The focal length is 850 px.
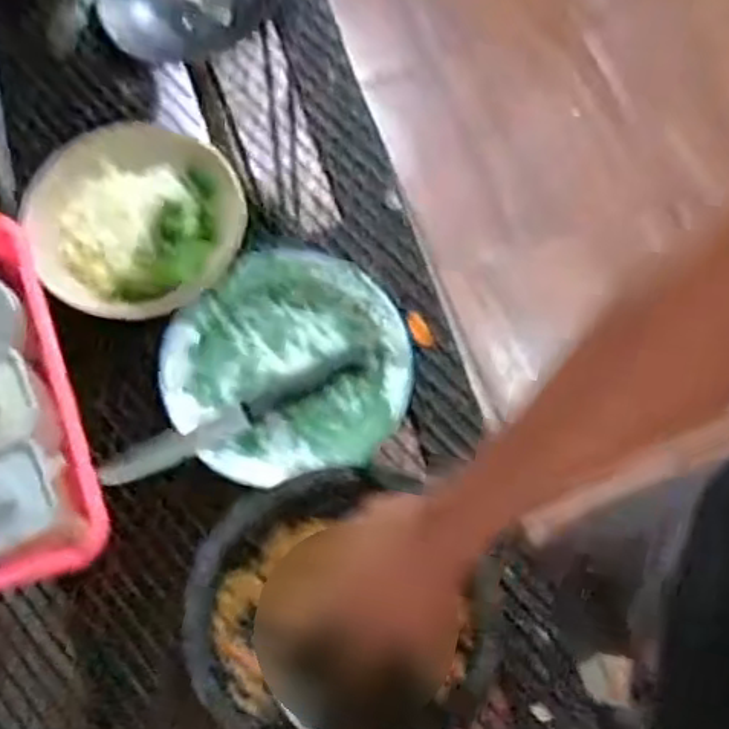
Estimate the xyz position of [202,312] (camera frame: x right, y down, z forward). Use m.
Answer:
(-0.148, -0.045, 0.800)

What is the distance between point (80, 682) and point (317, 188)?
503 millimetres

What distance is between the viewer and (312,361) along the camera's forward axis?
0.78 meters

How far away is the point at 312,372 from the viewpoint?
777 millimetres

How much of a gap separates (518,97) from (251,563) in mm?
1475

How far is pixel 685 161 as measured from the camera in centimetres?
189.9

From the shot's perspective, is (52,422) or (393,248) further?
(393,248)

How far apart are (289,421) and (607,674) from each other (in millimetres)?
342

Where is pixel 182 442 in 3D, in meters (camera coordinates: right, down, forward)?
(-0.156, 0.068, 0.734)

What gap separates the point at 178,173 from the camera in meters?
0.83

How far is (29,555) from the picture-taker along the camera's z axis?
64.4 centimetres

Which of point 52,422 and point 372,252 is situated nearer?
point 52,422

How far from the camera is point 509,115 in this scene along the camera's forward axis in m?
1.88

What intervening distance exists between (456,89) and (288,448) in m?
1.32

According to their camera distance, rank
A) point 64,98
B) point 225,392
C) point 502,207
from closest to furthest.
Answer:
point 225,392 → point 64,98 → point 502,207

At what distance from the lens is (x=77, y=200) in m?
0.82

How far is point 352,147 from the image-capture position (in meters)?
0.88

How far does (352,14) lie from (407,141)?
322 millimetres

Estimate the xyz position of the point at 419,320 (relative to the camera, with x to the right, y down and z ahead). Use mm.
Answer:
(51, -39, 797)

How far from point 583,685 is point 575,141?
144.0cm

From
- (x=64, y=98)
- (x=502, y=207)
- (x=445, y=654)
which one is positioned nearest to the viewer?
(x=445, y=654)

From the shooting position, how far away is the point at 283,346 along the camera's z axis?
31.07 inches

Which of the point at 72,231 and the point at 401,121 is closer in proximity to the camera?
the point at 72,231
